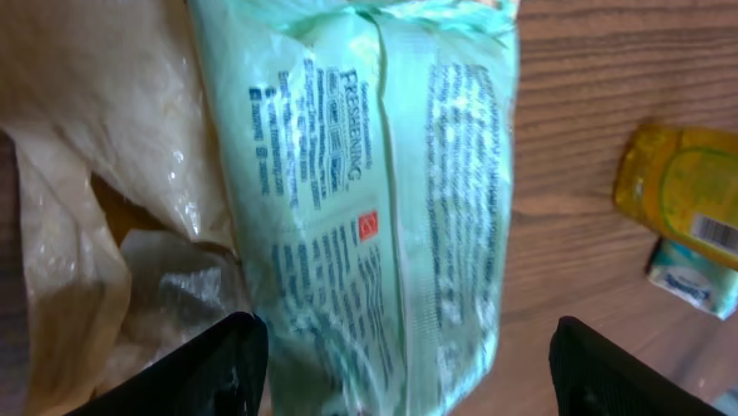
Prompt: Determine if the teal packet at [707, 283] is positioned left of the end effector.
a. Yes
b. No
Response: b.

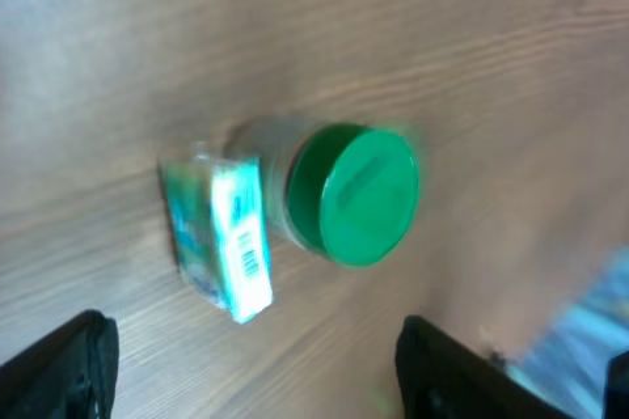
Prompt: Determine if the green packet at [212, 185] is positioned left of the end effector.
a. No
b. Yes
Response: b.

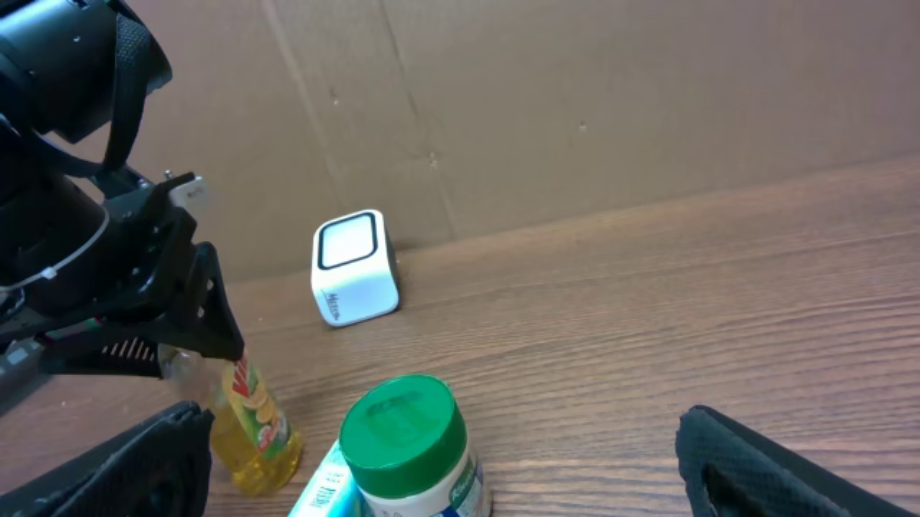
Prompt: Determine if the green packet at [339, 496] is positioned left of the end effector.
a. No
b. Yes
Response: b.

